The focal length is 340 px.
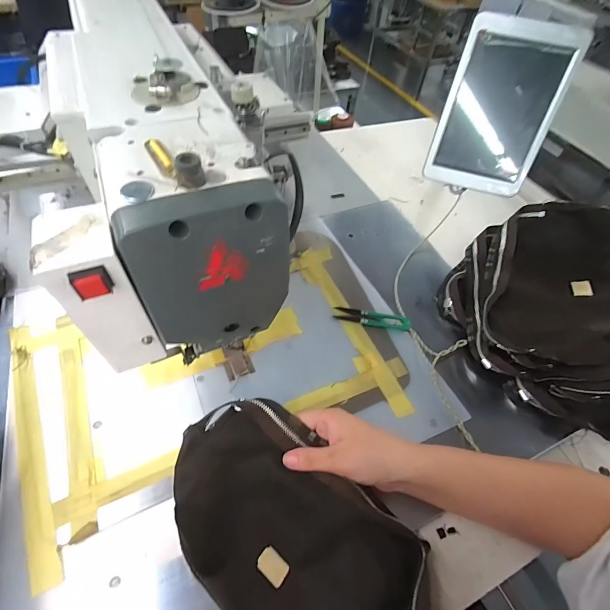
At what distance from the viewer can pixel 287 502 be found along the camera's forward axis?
0.317 meters

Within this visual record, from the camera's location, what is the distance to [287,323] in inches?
18.34

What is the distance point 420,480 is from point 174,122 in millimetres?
361

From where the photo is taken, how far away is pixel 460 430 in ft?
1.300

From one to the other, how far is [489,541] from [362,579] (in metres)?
0.145

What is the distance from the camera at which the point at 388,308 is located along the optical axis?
494 mm

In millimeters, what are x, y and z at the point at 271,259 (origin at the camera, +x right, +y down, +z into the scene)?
(-25, -34, 257)

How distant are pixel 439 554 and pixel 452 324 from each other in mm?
274

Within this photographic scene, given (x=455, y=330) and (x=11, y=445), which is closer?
(x=11, y=445)

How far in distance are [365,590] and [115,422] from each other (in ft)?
0.971

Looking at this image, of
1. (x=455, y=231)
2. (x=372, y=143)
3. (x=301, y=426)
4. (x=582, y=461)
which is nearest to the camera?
(x=301, y=426)

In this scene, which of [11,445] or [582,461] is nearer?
[11,445]

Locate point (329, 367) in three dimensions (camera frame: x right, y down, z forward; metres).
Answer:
(0.031, 0.079, 0.436)

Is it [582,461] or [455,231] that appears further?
[455,231]

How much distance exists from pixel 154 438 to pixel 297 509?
0.562 ft

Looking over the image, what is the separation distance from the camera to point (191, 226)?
21.2cm

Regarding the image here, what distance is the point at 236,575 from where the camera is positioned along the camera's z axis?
29.6 centimetres

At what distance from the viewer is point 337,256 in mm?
542

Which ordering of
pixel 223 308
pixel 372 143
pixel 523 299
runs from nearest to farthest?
pixel 223 308 → pixel 523 299 → pixel 372 143

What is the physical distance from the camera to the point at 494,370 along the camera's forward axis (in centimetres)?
42.7

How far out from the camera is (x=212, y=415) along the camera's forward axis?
12.91 inches

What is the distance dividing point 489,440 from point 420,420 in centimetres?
12.4

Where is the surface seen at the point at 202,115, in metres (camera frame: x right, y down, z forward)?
(-0.083, -0.153, 0.276)
